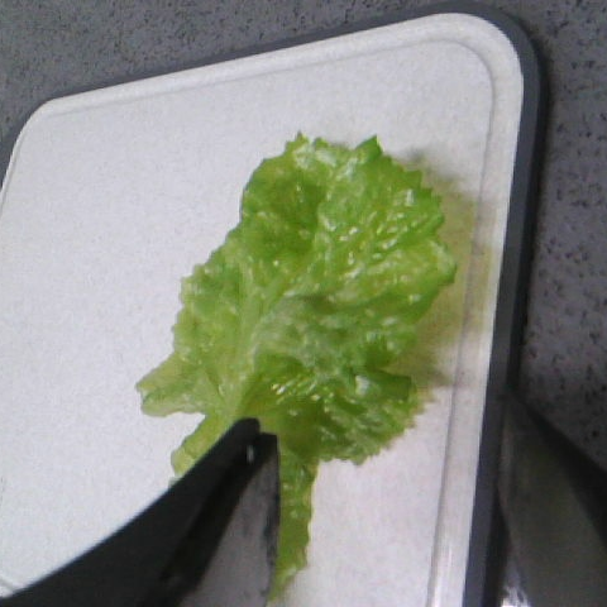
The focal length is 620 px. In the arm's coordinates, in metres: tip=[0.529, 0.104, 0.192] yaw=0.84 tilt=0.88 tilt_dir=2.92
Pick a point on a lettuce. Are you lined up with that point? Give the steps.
Lettuce: pixel (296, 319)
Spot straight below the gripper: (520, 483)
Error right in the picture ≈ -0.051 m
Error up in the picture ≈ 0.047 m
Picture right, in the arm's axes = (cos(yaw), sin(yaw)) = (cos(0.84), sin(0.84)) = (0.667, 0.745)
Picture up, in the arm's axes = (-sin(yaw), cos(yaw)) = (-0.745, 0.667)
Move = error right × picture right + error up × picture up = -0.051 × (0.667, 0.745) + 0.047 × (-0.745, 0.667) = (-0.069, -0.007) m
New position = tip + move = (0.529, 0.104) + (-0.069, -0.007) = (0.460, 0.097) m
Length of the move = √((-0.069)² + (-0.007)²) = 0.069 m
Lined up (within 0.02 m)? 0.069 ≥ 0.02, so no
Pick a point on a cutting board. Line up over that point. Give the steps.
Cutting board: pixel (111, 195)
Spot straight below the gripper: (520, 483)
Error right in the picture ≈ -0.179 m
Error up in the picture ≈ 0.141 m
Picture right, in the arm's axes = (cos(yaw), sin(yaw)) = (cos(0.84), sin(0.84)) = (0.667, 0.745)
Picture up, in the arm's axes = (-sin(yaw), cos(yaw)) = (-0.745, 0.667)
Move = error right × picture right + error up × picture up = -0.179 × (0.667, 0.745) + 0.141 × (-0.745, 0.667) = (-0.224, -0.039) m
New position = tip + move = (0.529, 0.104) + (-0.224, -0.039) = (0.305, 0.065) m
Length of the move = √((-0.224)² + (-0.039)²) = 0.227 m
Lined up before moving (within 0.02 m)? 0.227 ≥ 0.02, so no
